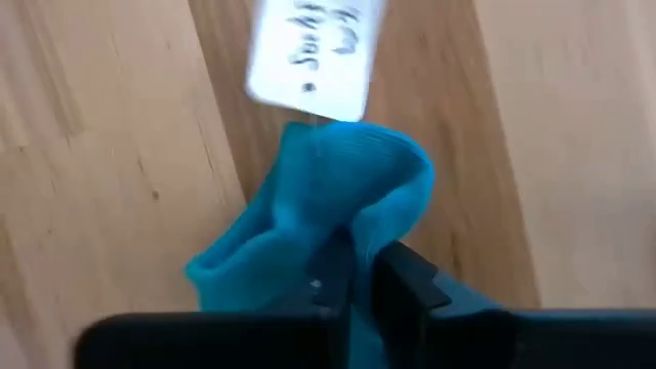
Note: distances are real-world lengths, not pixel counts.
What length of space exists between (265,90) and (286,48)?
1.5 cm

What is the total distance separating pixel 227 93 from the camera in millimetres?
110

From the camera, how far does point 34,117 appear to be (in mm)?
114

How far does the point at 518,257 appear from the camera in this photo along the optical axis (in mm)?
110

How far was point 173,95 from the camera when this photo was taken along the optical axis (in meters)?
0.111

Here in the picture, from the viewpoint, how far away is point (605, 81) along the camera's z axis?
0.338ft

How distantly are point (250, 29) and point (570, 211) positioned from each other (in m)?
0.120

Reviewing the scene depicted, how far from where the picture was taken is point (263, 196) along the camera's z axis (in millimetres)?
109

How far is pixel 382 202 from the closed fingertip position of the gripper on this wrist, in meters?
0.017

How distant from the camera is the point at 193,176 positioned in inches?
4.45

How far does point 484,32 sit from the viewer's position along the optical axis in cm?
10.4

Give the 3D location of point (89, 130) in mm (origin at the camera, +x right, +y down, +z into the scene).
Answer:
(-84, -19, 113)

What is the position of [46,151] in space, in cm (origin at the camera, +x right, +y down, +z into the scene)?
(-10.0, -1.2, 11.5)

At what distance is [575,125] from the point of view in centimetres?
10.5

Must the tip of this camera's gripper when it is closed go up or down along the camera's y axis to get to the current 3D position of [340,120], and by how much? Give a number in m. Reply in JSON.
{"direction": "up", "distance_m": 0.039}

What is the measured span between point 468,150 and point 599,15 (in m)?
0.056

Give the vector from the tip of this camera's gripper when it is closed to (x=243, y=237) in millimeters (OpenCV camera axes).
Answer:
(-40, -1, 0)

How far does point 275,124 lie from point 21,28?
0.092 meters

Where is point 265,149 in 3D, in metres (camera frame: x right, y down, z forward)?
(-0.023, -0.012, 0.111)

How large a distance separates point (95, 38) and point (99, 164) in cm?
4.2

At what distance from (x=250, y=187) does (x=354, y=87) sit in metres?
0.047

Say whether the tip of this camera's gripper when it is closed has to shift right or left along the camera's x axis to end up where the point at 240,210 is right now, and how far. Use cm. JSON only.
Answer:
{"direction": "left", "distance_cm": 4.3}
